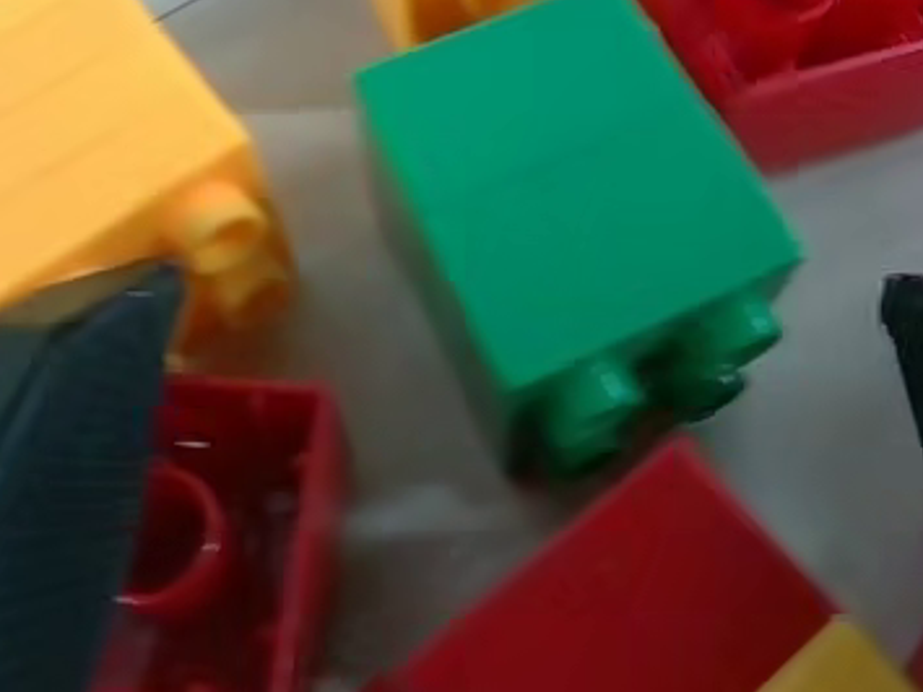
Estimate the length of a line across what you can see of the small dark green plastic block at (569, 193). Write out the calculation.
Actual size ≈ 4.8 cm
Endpoints: (484, 24), (685, 421)
Apparent size = sqrt((685 - 484)^2 + (421 - 24)^2) = 445 px
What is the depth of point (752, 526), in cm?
9.1
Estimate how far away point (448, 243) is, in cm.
9.8
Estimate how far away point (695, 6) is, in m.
0.113
